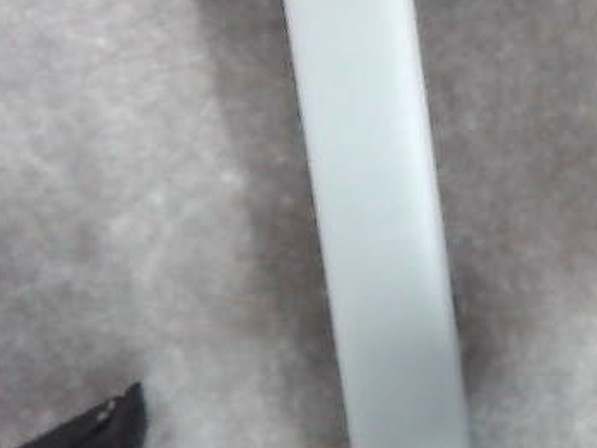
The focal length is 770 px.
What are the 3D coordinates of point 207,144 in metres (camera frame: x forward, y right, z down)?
(0.144, -0.016, -0.014)

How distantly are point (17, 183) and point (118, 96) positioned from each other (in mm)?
24

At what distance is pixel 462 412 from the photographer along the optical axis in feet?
0.403

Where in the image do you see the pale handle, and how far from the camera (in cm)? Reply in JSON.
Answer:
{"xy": [372, 272], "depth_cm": 12.0}

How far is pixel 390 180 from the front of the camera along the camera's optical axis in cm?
11.9

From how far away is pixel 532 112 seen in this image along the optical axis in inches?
5.41

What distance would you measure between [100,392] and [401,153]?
70 mm

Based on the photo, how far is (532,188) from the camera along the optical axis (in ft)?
0.447

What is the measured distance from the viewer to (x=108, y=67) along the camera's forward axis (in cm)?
14.8

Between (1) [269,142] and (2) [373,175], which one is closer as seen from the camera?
(2) [373,175]

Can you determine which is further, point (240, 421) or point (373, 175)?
point (240, 421)

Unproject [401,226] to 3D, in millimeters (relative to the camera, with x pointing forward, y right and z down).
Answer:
(119, 16, 0)

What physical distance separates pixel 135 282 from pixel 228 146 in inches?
1.17

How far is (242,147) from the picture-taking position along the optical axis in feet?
0.471

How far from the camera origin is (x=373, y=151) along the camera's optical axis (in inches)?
4.68

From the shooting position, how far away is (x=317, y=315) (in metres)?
0.140

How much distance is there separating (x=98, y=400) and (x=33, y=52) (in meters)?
0.064
